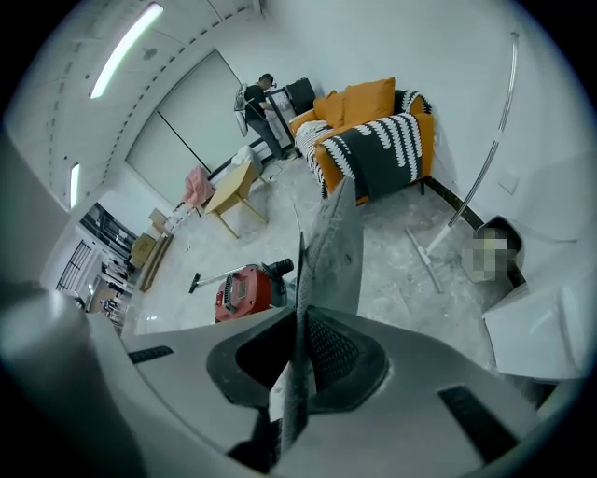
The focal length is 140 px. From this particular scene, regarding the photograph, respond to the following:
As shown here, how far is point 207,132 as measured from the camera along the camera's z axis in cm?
227.9

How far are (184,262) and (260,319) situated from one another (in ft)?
8.932

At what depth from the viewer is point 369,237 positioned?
824 millimetres

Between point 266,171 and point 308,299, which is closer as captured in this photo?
point 308,299

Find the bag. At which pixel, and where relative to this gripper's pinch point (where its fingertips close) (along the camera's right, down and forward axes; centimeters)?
(332, 252), offset (3.6, -4.2, 1.4)

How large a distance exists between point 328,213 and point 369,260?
73.0cm

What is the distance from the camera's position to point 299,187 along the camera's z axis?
154.1 cm

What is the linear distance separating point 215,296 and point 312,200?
128.9cm

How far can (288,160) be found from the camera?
7.159 feet

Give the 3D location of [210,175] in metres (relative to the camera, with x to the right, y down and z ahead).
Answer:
(-2.188, -1.580, 2.983)

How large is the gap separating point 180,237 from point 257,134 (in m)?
3.111

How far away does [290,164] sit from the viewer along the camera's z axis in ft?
6.829

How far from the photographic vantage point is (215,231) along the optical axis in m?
1.990

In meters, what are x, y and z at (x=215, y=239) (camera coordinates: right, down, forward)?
(-1.160, -0.011, 1.809)

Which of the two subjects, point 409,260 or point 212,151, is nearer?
point 409,260

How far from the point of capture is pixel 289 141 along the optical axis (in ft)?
8.383

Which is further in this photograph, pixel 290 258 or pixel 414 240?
pixel 290 258

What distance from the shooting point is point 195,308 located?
3.950ft
